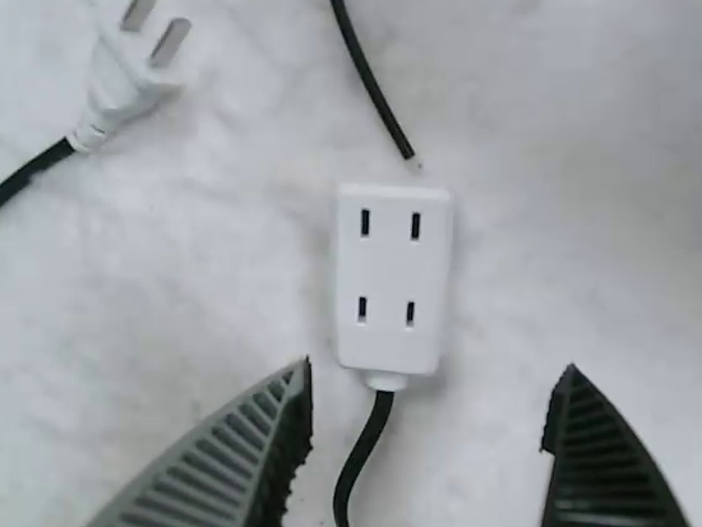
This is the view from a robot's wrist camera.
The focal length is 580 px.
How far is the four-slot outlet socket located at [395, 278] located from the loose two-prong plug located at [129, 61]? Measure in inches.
3.3 in

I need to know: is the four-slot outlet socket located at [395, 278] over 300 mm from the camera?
Nope

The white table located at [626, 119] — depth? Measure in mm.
132 mm

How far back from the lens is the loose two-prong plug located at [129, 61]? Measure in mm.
142 mm

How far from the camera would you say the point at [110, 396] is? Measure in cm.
18.2 cm

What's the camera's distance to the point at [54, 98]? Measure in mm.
154 mm

